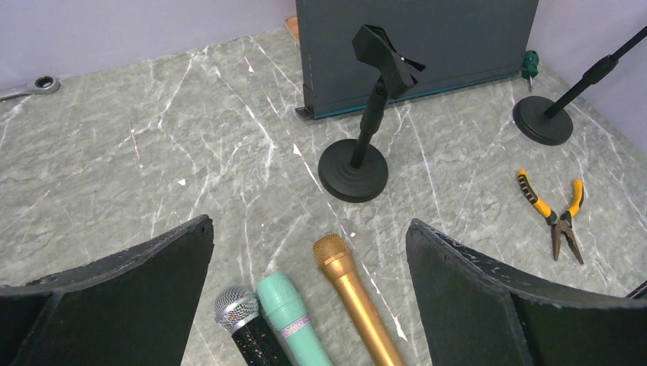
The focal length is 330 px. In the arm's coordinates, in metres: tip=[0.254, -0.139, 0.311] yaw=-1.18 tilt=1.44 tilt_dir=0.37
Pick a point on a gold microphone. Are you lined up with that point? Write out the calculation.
Gold microphone: at (333, 253)
Where the gripper would land if it went straight down: (289, 320)
Offset right in the image ≈ 0.049 m
Offset up in the image ≈ 0.078 m
Image right, in the arm's axes = (cos(yaw), sin(yaw)) = (cos(-1.18), sin(-1.18)) = (0.381, -0.925)
Image up, in the arm's axes = (-sin(yaw), cos(yaw)) = (0.925, 0.381)
Move = offset right × image right + offset up × image up = 0.049 × (0.381, -0.925) + 0.078 × (0.925, 0.381) = (0.091, -0.016) m
Goal = tip + move = (0.254, -0.139) + (0.091, -0.016) = (0.345, -0.155) m
Length of the move = √(0.091² + (-0.016)²) = 0.092 m
Lined up (within 0.02 m)? 0.092 ≥ 0.02, so no
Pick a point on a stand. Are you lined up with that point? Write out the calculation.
Stand: at (353, 168)
Where the gripper would land if it went straight down: (289, 320)
Offset right in the image ≈ 0.085 m
Offset up in the image ≈ 0.221 m
Image right, in the arm's axes = (cos(yaw), sin(yaw)) = (cos(-1.18), sin(-1.18)) = (0.381, -0.925)
Image up, in the arm's axes = (-sin(yaw), cos(yaw)) = (0.925, 0.381)
Move = offset right × image right + offset up × image up = 0.085 × (0.381, -0.925) + 0.221 × (0.925, 0.381) = (0.237, 0.006) m
Goal = tip + move = (0.254, -0.139) + (0.237, 0.006) = (0.491, -0.133) m
Length of the move = √(0.237² + 0.006²) = 0.237 m
Lined up (within 0.02 m)? 0.237 ≥ 0.02, so no
